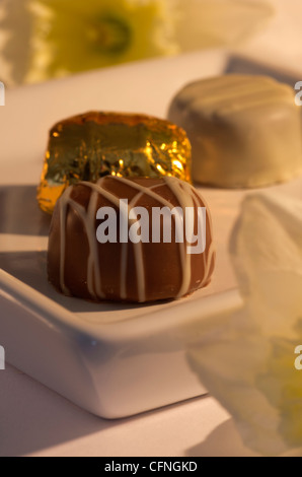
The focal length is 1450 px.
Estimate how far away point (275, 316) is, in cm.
23.4
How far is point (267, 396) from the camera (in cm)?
22.2
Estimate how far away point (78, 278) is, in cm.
25.7
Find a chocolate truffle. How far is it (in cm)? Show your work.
Pixel: (131, 241)
Edge pixels: (50, 243), (212, 239)
Size in the image = √((212 − 50)² + (243 − 239)²) = 162 px
True size ≈ 2.9 cm
Depth = focal length × true size ÷ size in the image = 1450 × 2.9 ÷ 162 = 26.0 cm
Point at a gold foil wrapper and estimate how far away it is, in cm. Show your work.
Pixel: (110, 152)
Edge pixels: (44, 164), (187, 140)
Size in the image = √((187 − 44)² + (164 − 140)²) = 145 px
True size ≈ 2.9 cm
Depth = focal length × true size ÷ size in the image = 1450 × 2.9 ÷ 145 = 29.0 cm
